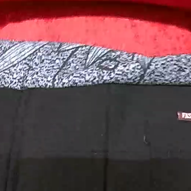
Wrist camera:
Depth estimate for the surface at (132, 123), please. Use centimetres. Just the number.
13.3
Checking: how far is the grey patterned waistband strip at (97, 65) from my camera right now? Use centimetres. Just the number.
15.0
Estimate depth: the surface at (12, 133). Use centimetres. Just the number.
13.3
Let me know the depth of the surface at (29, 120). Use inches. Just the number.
5.4
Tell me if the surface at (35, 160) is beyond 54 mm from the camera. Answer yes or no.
yes
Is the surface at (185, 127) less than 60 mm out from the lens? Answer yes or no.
no
